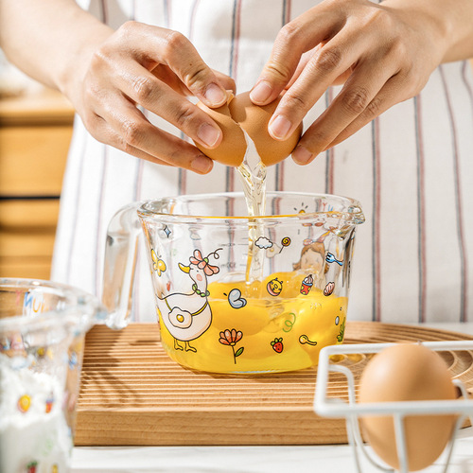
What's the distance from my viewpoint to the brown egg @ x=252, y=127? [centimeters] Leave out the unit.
54.8
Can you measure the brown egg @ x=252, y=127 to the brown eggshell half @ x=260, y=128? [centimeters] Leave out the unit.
0.5
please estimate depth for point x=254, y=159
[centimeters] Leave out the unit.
56.0
